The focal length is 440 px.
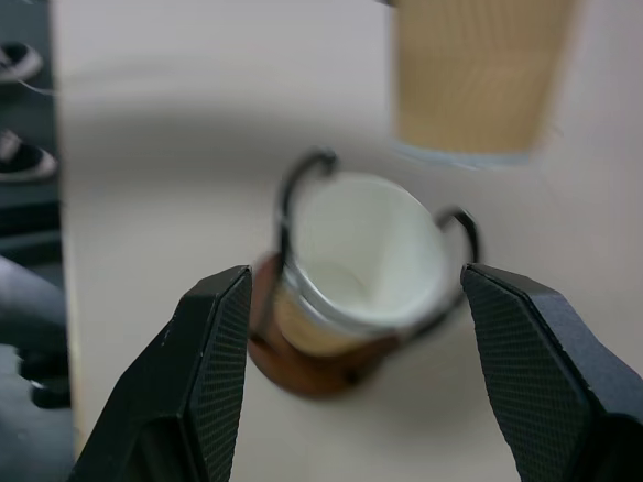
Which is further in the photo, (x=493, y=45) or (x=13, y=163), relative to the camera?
(x=13, y=163)

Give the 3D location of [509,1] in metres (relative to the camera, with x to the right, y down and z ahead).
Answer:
(0.057, -0.073, 0.132)

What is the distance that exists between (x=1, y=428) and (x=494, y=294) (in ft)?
3.512

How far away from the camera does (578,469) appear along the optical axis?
0.208 feet

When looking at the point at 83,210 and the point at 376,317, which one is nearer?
the point at 376,317

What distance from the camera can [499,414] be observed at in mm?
86

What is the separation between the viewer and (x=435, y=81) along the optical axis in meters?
0.153

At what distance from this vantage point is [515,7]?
0.434 feet

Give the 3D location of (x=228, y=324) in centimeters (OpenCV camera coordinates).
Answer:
(-1.7, 1.5, 7.9)

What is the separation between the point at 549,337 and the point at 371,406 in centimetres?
22.0

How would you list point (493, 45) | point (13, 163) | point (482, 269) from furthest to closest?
point (13, 163) > point (493, 45) > point (482, 269)

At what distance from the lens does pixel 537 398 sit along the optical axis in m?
0.072

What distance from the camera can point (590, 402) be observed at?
0.061 m

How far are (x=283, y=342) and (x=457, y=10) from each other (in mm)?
205

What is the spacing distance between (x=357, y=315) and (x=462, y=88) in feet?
0.349

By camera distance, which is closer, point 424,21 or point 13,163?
point 424,21

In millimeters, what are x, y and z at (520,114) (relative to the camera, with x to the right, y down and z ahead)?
(69, -44, 151)

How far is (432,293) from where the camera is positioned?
0.667ft

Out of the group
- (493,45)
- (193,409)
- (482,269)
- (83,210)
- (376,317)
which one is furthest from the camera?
(83,210)

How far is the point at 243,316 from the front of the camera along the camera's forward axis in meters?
0.092

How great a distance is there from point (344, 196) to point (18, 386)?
0.963m

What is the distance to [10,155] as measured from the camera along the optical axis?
1.038 m
